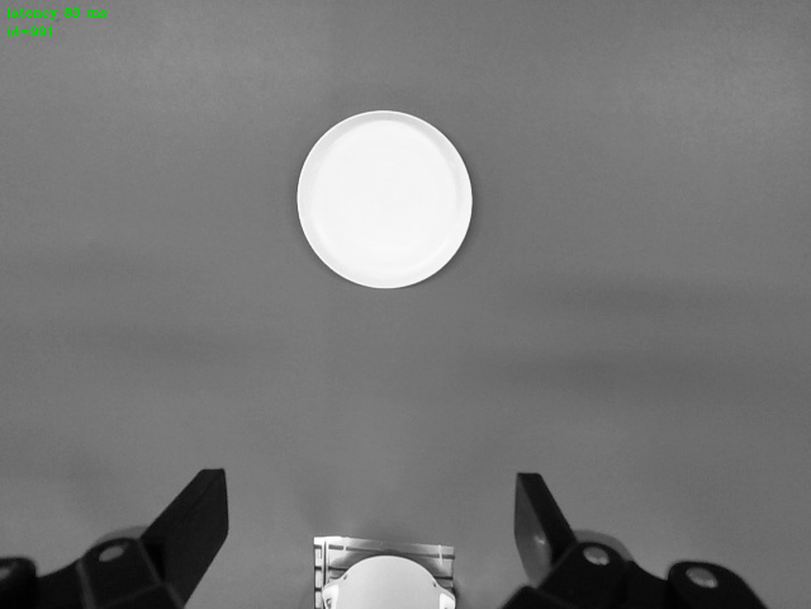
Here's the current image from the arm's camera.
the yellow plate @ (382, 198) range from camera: 0.531 m
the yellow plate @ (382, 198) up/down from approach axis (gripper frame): 0.133 m up
